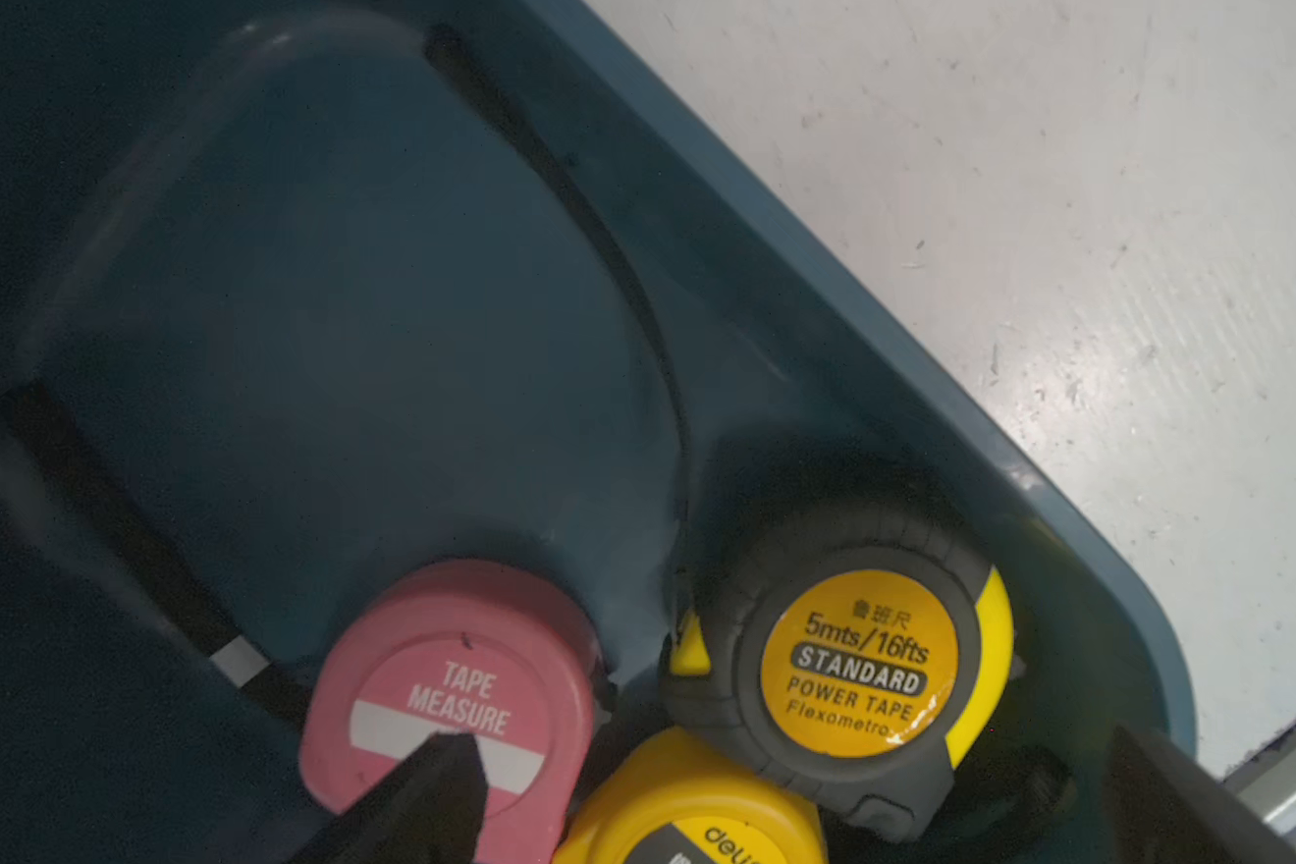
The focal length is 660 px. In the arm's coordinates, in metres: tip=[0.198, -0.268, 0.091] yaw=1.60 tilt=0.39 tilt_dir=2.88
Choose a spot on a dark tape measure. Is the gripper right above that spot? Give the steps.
Dark tape measure: at (838, 662)
Where the gripper would land: (726, 622)
Error right in the image ≈ 0.022 m
Error up in the image ≈ -0.008 m
Image right, in the arm's axes = (cos(yaw), sin(yaw)) = (cos(1.60), sin(1.60)) = (-0.029, 1.000)
Image up, in the arm's axes = (-sin(yaw), cos(yaw)) = (-1.000, -0.029)
Move = error right × image right + error up × image up = 0.022 × (-0.029, 1.000) + (-0.008) × (-1.000, -0.029) = (0.007, 0.022) m
Goal = tip + move = (0.198, -0.268) + (0.007, 0.022) = (0.205, -0.246) m
Length of the move = √(0.007² + 0.022²) = 0.023 m
Lined up (within 0.02 m)? 0.023 ≥ 0.02, so no
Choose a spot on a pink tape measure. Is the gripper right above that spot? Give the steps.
Pink tape measure: at (472, 654)
Where the gripper would land: (726, 622)
Error right in the image ≈ -0.051 m
Error up in the image ≈ -0.011 m
Image right, in the arm's axes = (cos(yaw), sin(yaw)) = (cos(1.60), sin(1.60)) = (-0.029, 1.000)
Image up, in the arm's axes = (-sin(yaw), cos(yaw)) = (-1.000, -0.029)
Move = error right × image right + error up × image up = -0.051 × (-0.029, 1.000) + (-0.011) × (-1.000, -0.029) = (0.012, -0.051) m
Goal = tip + move = (0.198, -0.268) + (0.012, -0.051) = (0.210, -0.319) m
Length of the move = √(0.012² + (-0.051)²) = 0.052 m
Lined up (within 0.02 m)? 0.052 ≥ 0.02, so no
